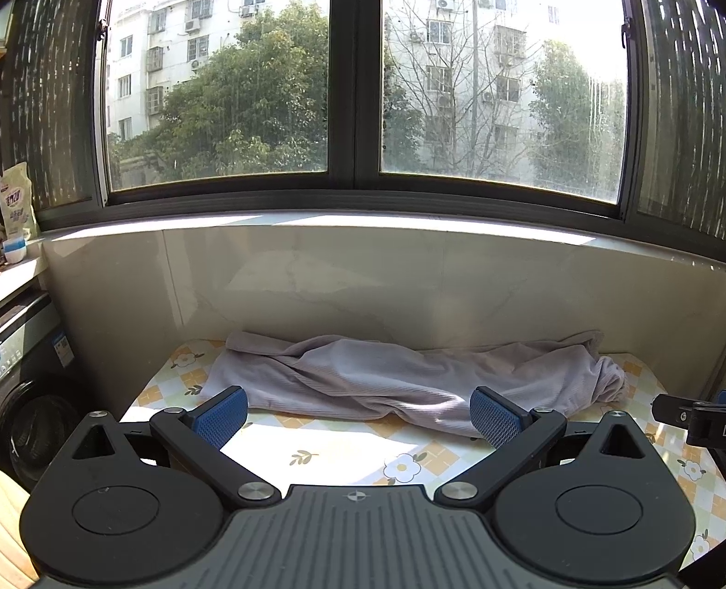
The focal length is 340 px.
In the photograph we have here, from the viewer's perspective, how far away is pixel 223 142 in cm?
66.1

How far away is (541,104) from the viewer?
0.571m

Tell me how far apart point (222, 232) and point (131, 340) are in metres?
0.454

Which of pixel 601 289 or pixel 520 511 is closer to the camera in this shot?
pixel 520 511

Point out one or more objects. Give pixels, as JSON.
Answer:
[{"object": "pouch", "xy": [13, 198]}]

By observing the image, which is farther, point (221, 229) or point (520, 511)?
point (221, 229)

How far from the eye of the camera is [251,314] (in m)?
0.720

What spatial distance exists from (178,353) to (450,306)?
1.996ft

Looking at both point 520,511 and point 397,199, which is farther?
point 397,199

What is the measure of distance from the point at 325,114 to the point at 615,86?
2.142 ft

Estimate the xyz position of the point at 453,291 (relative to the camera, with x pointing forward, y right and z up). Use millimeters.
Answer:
(651, 174, 6)

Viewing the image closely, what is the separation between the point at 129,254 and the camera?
2.182 feet

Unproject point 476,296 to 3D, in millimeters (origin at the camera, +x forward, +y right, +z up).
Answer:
(648, 221, -3)

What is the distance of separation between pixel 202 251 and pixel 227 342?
0.668 ft

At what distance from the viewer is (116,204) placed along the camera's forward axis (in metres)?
0.721

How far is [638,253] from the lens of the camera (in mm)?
533

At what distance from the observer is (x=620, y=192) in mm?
591

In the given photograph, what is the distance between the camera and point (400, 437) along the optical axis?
0.503 metres
